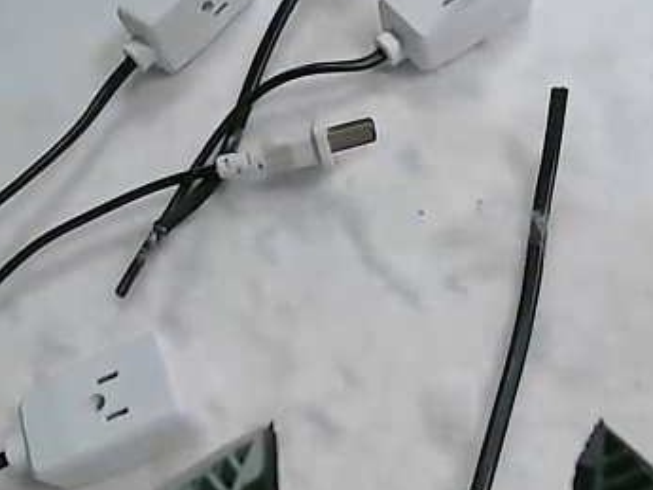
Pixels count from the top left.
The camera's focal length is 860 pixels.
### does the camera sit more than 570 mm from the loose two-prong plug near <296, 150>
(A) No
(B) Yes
A

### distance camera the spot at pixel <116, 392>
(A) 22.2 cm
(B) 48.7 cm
A

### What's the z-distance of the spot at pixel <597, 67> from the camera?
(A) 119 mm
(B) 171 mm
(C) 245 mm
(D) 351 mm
C

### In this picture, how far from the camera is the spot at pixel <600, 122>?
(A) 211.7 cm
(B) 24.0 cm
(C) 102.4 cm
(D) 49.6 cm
B

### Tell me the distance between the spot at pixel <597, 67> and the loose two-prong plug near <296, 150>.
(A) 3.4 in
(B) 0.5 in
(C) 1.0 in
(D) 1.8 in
A

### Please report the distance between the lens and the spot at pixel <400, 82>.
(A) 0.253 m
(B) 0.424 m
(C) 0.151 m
A

